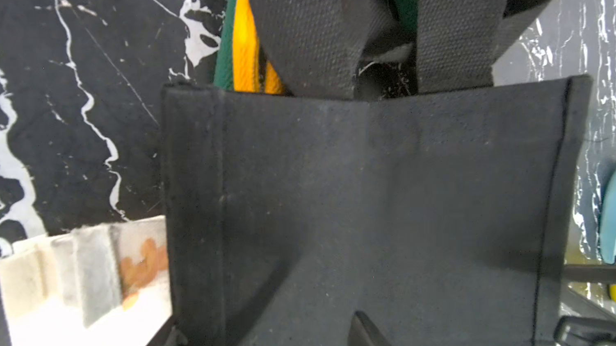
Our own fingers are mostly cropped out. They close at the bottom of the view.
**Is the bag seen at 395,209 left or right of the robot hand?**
Right

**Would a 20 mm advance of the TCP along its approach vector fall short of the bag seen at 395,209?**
Yes

